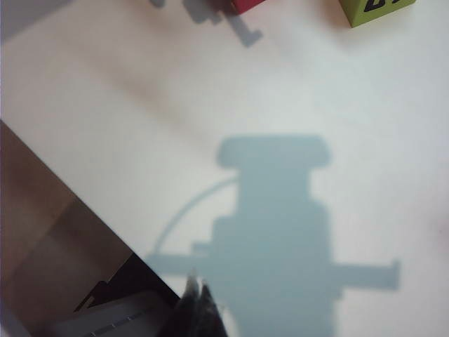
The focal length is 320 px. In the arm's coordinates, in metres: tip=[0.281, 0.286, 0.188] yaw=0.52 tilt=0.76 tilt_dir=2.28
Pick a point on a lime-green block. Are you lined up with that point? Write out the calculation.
Lime-green block: at (360, 12)
Going straight down, the gripper lands at: (255, 255)
Error right in the picture ≈ 0.082 m
Error up in the picture ≈ 0.181 m
Picture right, in the arm's axes = (cos(yaw), sin(yaw)) = (cos(0.52), sin(0.52)) = (0.868, 0.497)
Picture up, in the arm's axes = (-sin(yaw), cos(yaw)) = (-0.497, 0.868)
Move = error right × picture right + error up × picture up = 0.082 × (0.868, 0.497) + 0.181 × (-0.497, 0.868) = (-0.019, 0.198) m
Target = tip + move = (0.281, 0.286) + (-0.019, 0.198) = (0.262, 0.484) m
Length of the move = √((-0.019)² + 0.198²) = 0.199 m
Lined up (within 0.02 m)? 0.199 ≥ 0.02, so no
